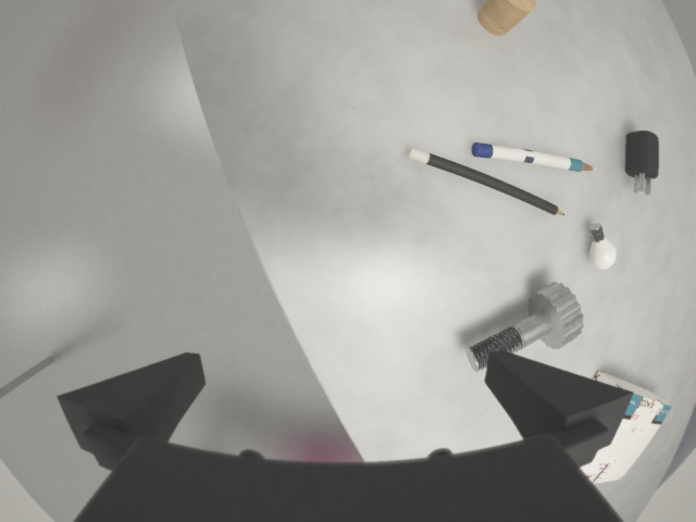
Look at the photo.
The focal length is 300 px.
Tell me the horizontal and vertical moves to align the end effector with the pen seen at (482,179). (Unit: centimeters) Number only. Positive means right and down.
9.3, -7.7
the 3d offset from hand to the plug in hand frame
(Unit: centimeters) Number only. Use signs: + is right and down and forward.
26.2, -11.5, 8.6
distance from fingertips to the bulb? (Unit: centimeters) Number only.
23.2
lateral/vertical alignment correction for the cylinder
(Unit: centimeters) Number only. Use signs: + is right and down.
11.3, -20.3
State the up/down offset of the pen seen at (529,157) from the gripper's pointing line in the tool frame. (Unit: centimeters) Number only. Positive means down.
-9.8
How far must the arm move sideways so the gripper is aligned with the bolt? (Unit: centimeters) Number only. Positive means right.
14.5
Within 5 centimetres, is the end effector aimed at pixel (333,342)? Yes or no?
Yes.
